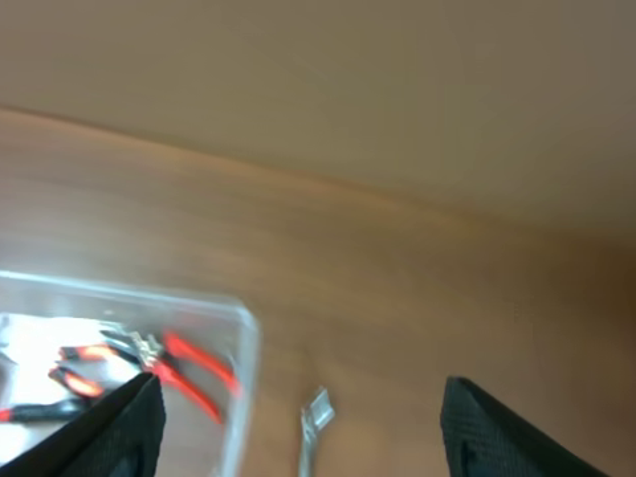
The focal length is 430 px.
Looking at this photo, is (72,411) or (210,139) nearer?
(72,411)

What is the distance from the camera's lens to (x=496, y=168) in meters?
0.516

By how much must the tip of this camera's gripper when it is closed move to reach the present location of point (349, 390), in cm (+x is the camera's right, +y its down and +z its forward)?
(3.5, 12.1, 34.7)

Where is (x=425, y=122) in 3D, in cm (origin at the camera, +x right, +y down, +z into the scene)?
(11.8, -12.7, 47.3)

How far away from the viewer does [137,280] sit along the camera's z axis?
19.02 inches

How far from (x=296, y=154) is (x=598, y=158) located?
34.3 cm

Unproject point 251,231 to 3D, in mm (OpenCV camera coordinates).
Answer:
(-81, -9, 518)

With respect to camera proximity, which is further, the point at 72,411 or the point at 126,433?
the point at 72,411

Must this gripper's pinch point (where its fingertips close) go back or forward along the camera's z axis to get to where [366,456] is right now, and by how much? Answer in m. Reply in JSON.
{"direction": "forward", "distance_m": 0.321}

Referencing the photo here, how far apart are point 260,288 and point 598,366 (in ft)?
1.224

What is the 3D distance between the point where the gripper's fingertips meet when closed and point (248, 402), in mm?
367

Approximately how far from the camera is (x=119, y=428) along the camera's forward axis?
2.82 inches

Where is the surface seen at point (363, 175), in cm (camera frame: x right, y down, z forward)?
(5.9, -8.2, 55.9)

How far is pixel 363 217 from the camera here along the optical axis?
533 millimetres

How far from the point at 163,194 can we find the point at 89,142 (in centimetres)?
14.0

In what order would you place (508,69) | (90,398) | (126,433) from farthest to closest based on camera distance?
(90,398)
(508,69)
(126,433)

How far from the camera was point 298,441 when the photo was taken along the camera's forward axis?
16.46 inches

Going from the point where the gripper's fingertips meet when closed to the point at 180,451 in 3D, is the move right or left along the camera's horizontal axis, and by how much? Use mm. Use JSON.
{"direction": "left", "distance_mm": 129}

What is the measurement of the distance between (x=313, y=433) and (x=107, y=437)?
39.0 cm

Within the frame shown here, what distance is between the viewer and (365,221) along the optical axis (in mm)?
530

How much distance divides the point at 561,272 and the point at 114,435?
54.5 centimetres

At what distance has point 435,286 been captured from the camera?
1.631 feet

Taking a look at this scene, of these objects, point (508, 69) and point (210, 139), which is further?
point (210, 139)

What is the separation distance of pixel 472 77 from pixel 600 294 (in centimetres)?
29.6

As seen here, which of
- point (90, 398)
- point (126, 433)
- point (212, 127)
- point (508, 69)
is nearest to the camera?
point (126, 433)

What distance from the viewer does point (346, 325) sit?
47.2 centimetres

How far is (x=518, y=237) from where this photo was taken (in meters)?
0.531
